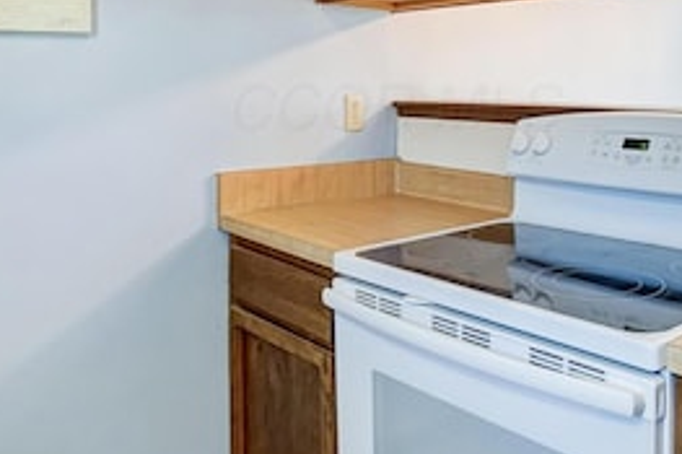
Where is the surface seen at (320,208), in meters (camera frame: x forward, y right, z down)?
(2.19, -0.05, -0.06)

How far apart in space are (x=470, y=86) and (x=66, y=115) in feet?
4.12

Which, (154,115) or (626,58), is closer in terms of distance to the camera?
(154,115)

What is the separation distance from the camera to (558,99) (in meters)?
2.49

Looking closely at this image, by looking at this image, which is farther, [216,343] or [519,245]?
[216,343]

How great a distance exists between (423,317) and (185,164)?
88 cm

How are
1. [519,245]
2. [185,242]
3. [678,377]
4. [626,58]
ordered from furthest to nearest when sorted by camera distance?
1. [626,58]
2. [185,242]
3. [519,245]
4. [678,377]

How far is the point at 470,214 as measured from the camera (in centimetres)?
211

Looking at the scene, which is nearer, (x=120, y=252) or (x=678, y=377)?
(x=678, y=377)

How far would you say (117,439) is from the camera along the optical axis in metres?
2.06

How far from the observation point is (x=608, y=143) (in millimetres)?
1664

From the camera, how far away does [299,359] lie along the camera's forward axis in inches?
74.3

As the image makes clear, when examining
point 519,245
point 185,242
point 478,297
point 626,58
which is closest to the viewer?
point 478,297

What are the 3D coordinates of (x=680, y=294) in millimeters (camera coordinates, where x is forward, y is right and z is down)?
(1315, 577, 111)

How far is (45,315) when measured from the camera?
1907 mm

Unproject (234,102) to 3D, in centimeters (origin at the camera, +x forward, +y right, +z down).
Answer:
(208, -28, -34)

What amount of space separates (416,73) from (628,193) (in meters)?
0.94

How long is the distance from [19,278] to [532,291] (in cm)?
117

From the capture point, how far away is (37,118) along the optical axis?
181 cm

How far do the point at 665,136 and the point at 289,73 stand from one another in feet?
3.42

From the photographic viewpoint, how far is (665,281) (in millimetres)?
1394

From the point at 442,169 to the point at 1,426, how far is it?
4.21 ft

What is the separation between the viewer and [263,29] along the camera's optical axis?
6.85 ft
